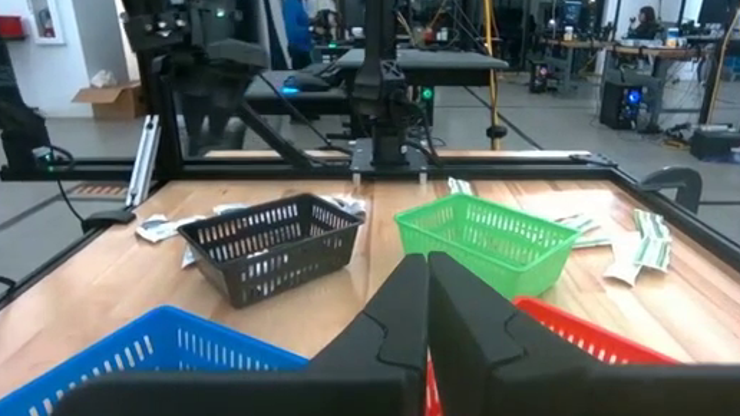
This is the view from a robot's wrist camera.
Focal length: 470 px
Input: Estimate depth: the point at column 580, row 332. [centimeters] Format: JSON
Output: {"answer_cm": 30.8}
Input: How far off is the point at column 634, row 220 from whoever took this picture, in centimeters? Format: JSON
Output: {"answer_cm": 59.4}
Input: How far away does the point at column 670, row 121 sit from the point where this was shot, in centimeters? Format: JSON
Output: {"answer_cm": 374.8}
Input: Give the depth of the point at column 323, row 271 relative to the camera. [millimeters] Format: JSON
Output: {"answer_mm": 472}
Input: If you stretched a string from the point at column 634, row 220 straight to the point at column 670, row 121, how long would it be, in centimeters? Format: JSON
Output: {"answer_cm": 389.6}
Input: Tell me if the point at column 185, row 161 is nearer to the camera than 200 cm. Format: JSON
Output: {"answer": true}
